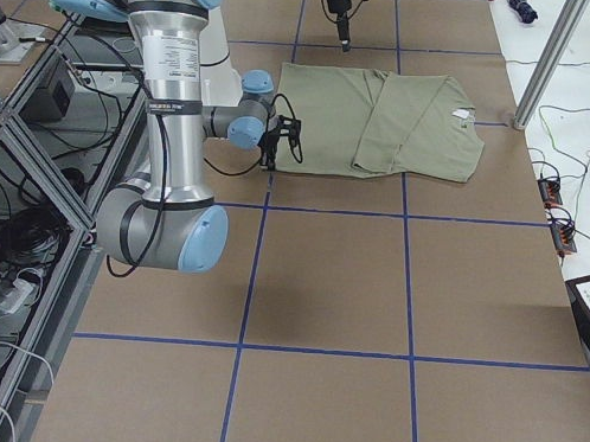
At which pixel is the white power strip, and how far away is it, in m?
(21, 289), 1.845 m
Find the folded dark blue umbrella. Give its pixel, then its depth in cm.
(527, 14), 196.7 cm
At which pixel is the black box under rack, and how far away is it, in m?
(51, 100), 2.407 m
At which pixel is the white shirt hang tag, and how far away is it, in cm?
(460, 113), 147.3 cm
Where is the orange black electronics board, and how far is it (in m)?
(563, 230), 1.284 m
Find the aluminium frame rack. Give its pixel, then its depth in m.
(36, 101), 2.391 m
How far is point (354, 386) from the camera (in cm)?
96.9
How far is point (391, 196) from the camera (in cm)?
127.9
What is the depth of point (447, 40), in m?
1.73
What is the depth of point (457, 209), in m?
1.25
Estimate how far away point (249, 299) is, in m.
1.09
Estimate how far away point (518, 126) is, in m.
1.42
